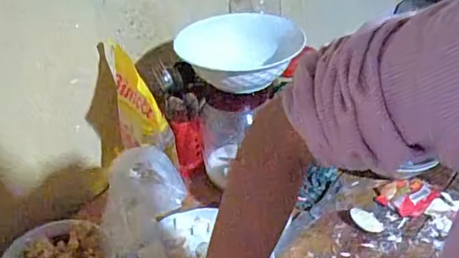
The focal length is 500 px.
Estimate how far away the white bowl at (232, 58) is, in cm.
78.1
